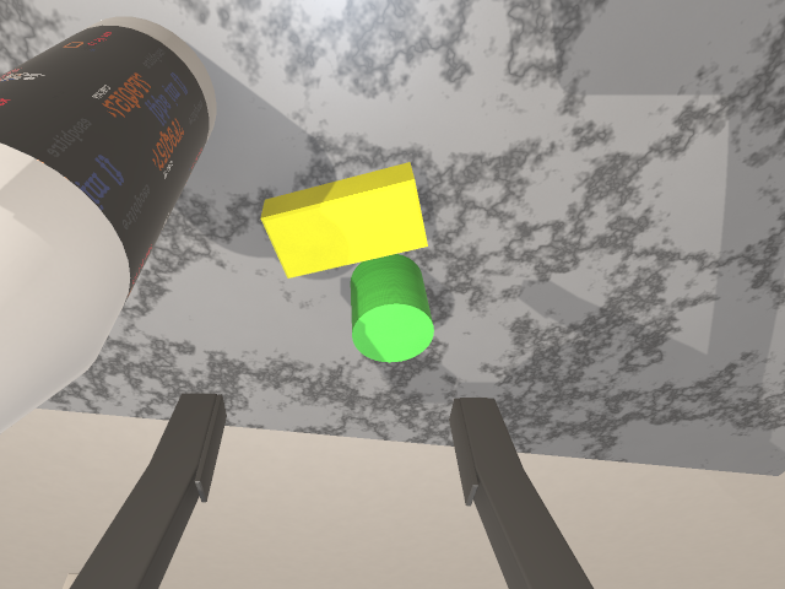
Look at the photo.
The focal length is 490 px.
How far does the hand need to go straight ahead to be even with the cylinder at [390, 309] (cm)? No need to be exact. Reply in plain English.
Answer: Only counting the approach direction, the cylinder at [390, 309] is forward of the fingertip plane by 7 centimeters.
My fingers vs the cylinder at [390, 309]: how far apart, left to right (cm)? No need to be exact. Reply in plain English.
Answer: Centering the tool tip on the cylinder at [390, 309] calls for a sideways translation of 2 centimeters right.
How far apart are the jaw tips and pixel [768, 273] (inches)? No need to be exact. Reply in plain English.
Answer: From the end effector fingertips to pixel [768, 273] it is 10 inches.
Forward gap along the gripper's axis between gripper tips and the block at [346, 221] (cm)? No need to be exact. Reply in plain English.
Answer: For the fingertips to be even with the block at [346, 221], the arm must advance 9 centimeters.
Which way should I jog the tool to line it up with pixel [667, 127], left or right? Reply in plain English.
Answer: The lateral correction needed for pixel [667, 127] is to the right.
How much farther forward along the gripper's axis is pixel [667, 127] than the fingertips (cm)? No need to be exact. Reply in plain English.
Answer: Along where the gripper points, the separation between its tips and pixel [667, 127] is 11 centimeters.
